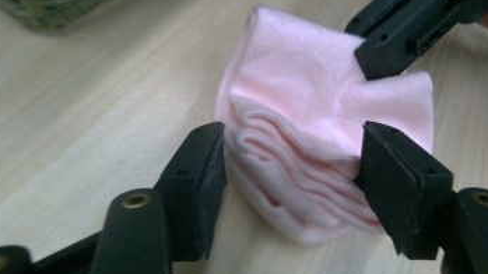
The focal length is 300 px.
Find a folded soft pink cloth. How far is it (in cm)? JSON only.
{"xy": [318, 132], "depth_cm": 9.8}
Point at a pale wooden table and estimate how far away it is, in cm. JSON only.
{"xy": [94, 98], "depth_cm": 11.5}
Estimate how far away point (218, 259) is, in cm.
10.4
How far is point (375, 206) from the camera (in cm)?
8.6
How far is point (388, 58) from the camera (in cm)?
11.7
